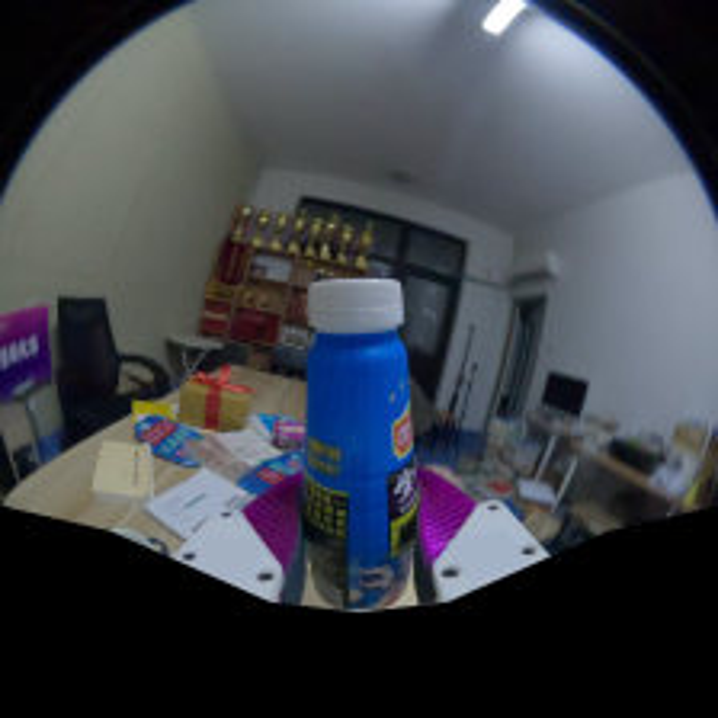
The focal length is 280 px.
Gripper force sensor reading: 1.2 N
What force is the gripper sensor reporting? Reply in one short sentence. The gripper force sensor reads 1.2 N.
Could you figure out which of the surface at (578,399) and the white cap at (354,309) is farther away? Farther: the surface at (578,399)
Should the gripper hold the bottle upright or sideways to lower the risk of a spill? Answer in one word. Upright
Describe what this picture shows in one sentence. A gripper with purple fingers is at a blue bottle with a white cap, in a cluttered office with a table of papers, a gift box and a shelf topped with gold trophies.
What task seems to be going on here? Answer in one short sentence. The gripper seems to be picking up or placing a bottle.
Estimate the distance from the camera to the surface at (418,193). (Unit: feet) The camera is 10 ft from the surface at (418,193).
